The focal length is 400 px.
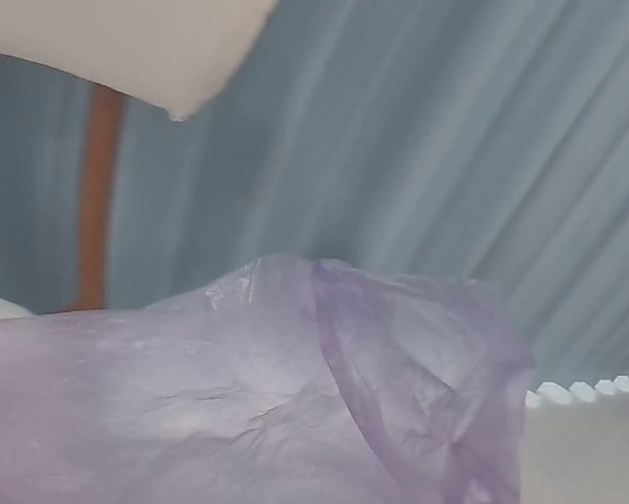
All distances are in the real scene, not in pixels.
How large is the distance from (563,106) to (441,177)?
0.851 ft

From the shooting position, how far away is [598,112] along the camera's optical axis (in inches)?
24.98

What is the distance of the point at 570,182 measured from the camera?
2.338ft

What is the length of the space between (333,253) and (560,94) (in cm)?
48.9

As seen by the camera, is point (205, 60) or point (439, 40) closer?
point (205, 60)

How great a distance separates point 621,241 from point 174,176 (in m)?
1.005

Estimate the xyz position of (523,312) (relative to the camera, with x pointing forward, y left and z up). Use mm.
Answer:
(889, -505, -142)

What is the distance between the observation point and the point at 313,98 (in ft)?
1.807

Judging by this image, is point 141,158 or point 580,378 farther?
point 580,378

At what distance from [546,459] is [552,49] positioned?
104.4 centimetres

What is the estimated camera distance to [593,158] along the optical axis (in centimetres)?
69.3

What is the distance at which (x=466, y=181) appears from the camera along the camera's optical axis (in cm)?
68.1

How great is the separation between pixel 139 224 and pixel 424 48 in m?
0.468

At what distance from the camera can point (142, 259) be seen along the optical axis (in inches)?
23.98

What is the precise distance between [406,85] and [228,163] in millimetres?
278

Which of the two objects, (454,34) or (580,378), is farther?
(580,378)

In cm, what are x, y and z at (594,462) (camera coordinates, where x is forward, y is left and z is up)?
(93.7, -84.1, -66.0)

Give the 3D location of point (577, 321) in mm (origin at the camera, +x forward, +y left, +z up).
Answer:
(968, -738, -188)

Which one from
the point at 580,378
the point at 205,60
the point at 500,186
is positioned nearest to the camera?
the point at 205,60

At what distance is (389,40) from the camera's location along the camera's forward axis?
532 millimetres

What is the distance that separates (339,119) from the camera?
0.581 meters

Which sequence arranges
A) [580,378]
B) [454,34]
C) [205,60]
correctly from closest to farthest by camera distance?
[205,60]
[454,34]
[580,378]

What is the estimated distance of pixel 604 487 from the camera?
0.853 m
